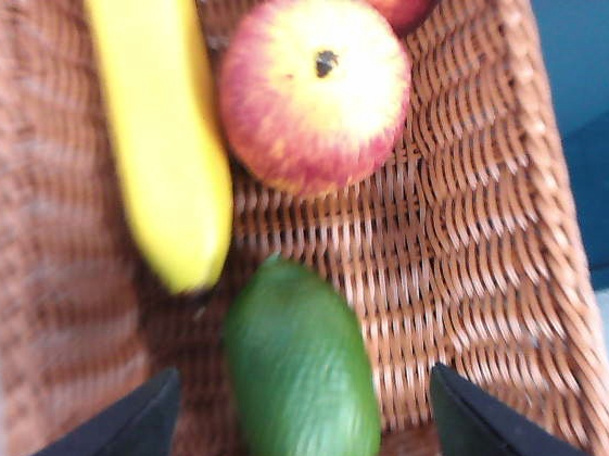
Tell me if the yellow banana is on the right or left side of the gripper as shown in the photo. left
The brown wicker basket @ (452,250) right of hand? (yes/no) Yes.
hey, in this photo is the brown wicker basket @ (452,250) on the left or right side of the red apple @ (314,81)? right
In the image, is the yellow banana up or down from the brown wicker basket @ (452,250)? up
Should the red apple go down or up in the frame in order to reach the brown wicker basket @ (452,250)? down
